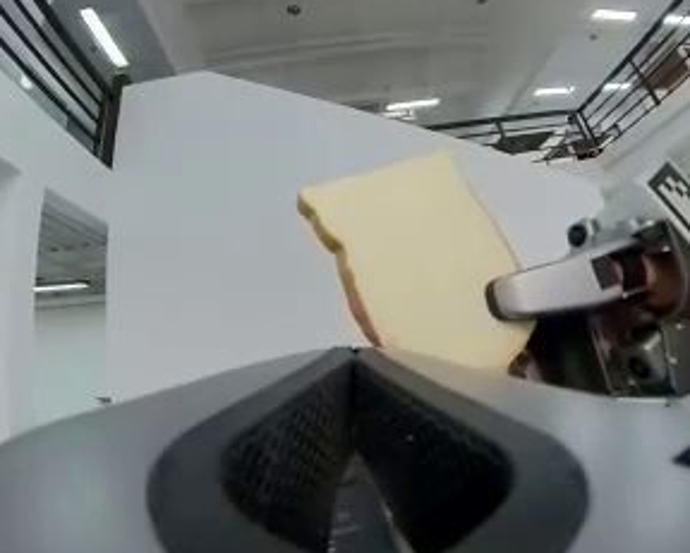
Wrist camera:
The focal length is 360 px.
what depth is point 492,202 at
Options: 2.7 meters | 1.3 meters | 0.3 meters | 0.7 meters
2.7 meters
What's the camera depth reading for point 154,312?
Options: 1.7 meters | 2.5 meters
2.5 meters
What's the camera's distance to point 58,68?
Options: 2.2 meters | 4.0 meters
2.2 meters
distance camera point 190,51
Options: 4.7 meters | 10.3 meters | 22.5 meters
4.7 meters
